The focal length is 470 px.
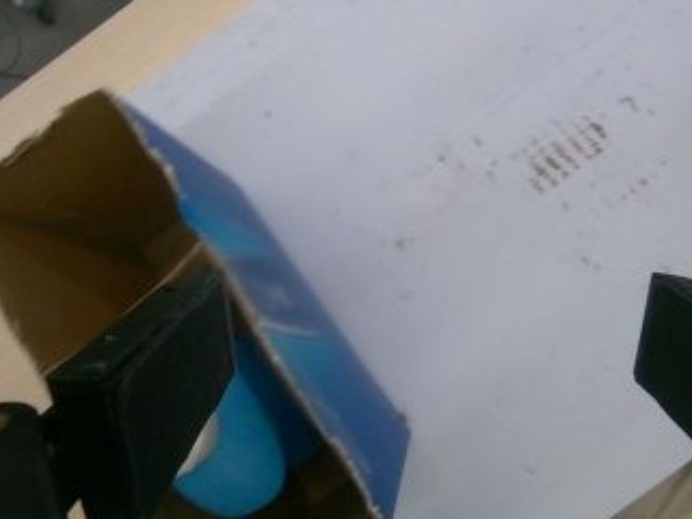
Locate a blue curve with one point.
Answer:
(243, 455)

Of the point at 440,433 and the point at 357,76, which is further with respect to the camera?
the point at 357,76

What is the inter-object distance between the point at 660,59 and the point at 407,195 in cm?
22.8

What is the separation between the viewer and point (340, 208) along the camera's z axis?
37.0 cm

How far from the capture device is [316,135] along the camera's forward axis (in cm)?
37.9

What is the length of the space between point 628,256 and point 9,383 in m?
0.522

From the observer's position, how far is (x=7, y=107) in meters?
0.427

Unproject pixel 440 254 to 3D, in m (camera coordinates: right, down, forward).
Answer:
(0.073, -0.004, 0.356)

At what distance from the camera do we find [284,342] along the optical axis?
22.8 centimetres

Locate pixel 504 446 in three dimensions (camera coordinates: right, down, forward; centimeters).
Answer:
(11.8, 13.9, 33.8)

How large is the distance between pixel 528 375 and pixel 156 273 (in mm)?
299

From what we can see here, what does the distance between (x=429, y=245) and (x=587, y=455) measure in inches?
7.68

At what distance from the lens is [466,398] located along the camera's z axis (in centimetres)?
34.3

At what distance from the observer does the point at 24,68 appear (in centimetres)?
132.1

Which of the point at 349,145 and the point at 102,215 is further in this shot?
the point at 349,145

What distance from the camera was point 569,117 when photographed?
353mm

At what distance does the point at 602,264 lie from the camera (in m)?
0.339
